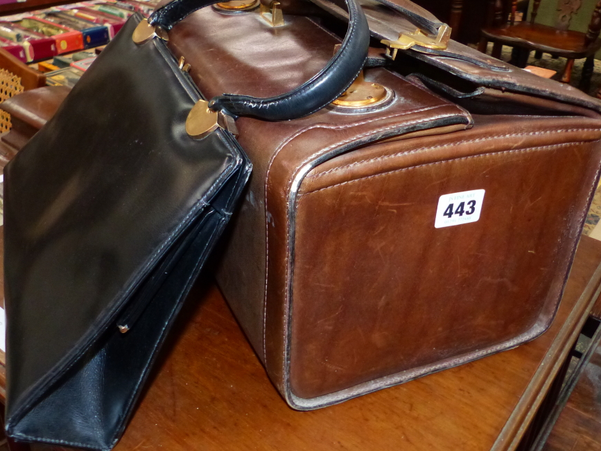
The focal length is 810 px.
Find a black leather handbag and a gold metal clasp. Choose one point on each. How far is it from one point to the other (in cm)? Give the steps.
Black leather handbag: at (131, 215), depth ≈ 51.4 cm
Gold metal clasp: at (419, 40), depth ≈ 55.7 cm
Offset across the image ≈ 22.4 cm
Depth offset = 55.7 - 51.4 = 4.3 cm
Distance = √(offset across the image² + depth offset²) = √(22.4² + 4.3²) = 22.8 cm
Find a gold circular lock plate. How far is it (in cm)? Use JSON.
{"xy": [362, 95], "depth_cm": 53.5}
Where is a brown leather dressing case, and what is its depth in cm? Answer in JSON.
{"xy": [392, 202], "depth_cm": 50.2}
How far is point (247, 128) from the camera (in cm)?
52.2
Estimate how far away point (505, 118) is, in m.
0.537
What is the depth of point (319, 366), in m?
0.545
